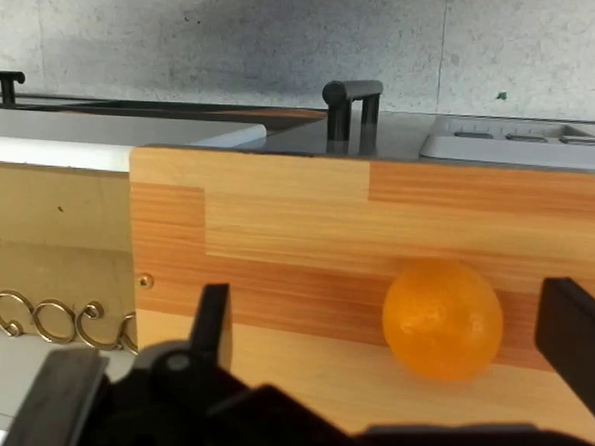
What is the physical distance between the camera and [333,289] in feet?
0.777

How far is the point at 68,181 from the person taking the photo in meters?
0.358

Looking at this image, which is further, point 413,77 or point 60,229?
point 413,77

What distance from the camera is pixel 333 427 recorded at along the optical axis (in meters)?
0.087

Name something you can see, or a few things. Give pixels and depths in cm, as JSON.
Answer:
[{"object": "wooden counter", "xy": [292, 221], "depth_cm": 23.4}, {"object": "orange plushie", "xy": [443, 320], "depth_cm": 20.8}]

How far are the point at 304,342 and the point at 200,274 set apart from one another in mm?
55

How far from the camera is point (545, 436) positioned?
0.093 m

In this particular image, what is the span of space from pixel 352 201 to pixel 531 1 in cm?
56.9

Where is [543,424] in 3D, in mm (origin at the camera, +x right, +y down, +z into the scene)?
(100, 81, 228)

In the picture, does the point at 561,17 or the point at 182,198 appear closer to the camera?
the point at 182,198

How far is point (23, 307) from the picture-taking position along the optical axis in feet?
1.343

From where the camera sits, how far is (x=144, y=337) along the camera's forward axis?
0.270 m

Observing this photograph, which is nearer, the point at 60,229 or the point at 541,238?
the point at 541,238

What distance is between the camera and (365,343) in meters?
0.240

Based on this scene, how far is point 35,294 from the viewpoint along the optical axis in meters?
0.402

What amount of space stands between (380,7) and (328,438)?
0.706 m

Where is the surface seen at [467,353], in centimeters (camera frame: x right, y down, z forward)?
(6.3, 4.9, 20.9)

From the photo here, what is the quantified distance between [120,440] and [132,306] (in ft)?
0.951
